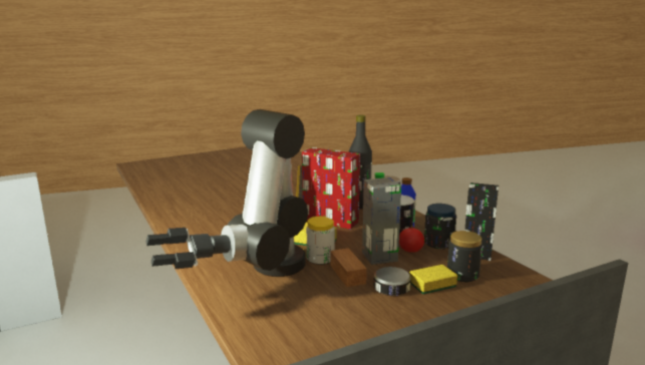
Q1. Please report the distance between the lens and the jar @ (x=439, y=225).
Options: 0.77 m | 2.71 m | 1.44 m
A1. 1.44 m

Q2. What's the 3D distance the box @ (x=481, y=214) to the can @ (x=392, y=281)?
Options: 0.16 m | 0.32 m
A2. 0.32 m

Q3. Let me check the distance from the jar @ (x=439, y=225) to the point at (x=255, y=251).
Options: 0.55 m | 0.26 m | 0.06 m | 0.12 m
A3. 0.55 m

Q4. Range to the can @ (x=392, y=281)?
Options: 0.63 m | 4.71 m | 2.40 m | 1.23 m
A4. 1.23 m

Q5. depth of the point at (x=255, y=251)
Options: 1.63 m | 0.54 m | 1.13 m | 0.78 m
A5. 1.13 m

